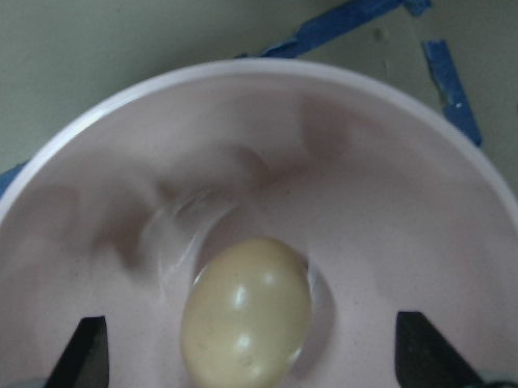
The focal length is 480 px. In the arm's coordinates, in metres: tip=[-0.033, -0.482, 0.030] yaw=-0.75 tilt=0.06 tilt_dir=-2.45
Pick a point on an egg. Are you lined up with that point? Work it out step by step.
Egg: pixel (247, 315)
Where the gripper would land: (248, 328)
Offset right in the image ≈ -0.001 m
Offset up in the image ≈ 0.007 m
Image right, in the arm's axes = (cos(yaw), sin(yaw)) = (cos(-0.75), sin(-0.75)) = (0.732, -0.682)
Image up, in the arm's axes = (-sin(yaw), cos(yaw)) = (0.682, 0.732)
Move = offset right × image right + offset up × image up = -0.001 × (0.732, -0.682) + 0.007 × (0.682, 0.732) = (0.004, 0.006) m
Target = tip + move = (-0.033, -0.482) + (0.004, 0.006) = (-0.029, -0.476) m
Length of the move = √(0.004² + 0.006²) = 0.007 m
Lined up (within 0.02 m)? 0.007 < 0.02, so yes
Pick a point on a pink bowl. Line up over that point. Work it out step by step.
Pink bowl: pixel (344, 164)
Where the gripper would land: (248, 328)
Offset right in the image ≈ 0.032 m
Offset up in the image ≈ 0.054 m
Image right, in the arm's axes = (cos(yaw), sin(yaw)) = (cos(-0.75), sin(-0.75)) = (0.732, -0.682)
Image up, in the arm's axes = (-sin(yaw), cos(yaw)) = (0.682, 0.732)
Move = offset right × image right + offset up × image up = 0.032 × (0.732, -0.682) + 0.054 × (0.682, 0.732) = (0.060, 0.018) m
Target = tip + move = (-0.033, -0.482) + (0.060, 0.018) = (0.027, -0.464) m
Length of the move = √(0.060² + 0.018²) = 0.063 m
Lined up to begin with (within 0.02 m)? 0.063 ≥ 0.02, so no
